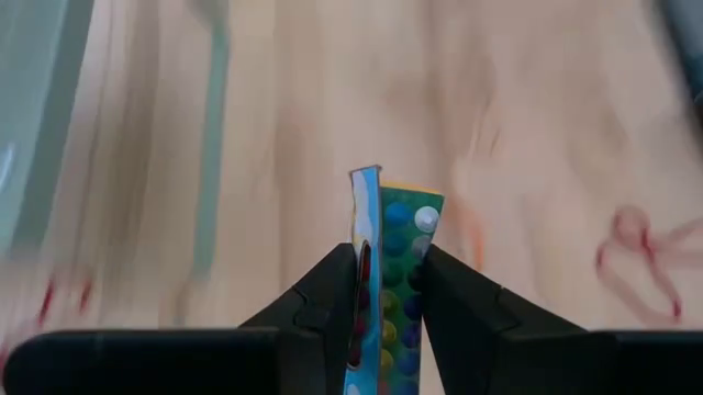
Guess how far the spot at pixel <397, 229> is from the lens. 9.2 cm
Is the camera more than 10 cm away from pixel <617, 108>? yes
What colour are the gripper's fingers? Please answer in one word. Black
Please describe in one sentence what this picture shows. A two-fingered gripper holds a narrow, multicoloured item printed with rows of round dots above a pale wood-like surface on which several other objects lie.
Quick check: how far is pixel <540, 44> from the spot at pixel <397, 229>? 30.5 cm
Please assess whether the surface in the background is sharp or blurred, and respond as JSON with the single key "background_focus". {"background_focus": "blurred"}
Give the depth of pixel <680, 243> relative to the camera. 25.6 cm
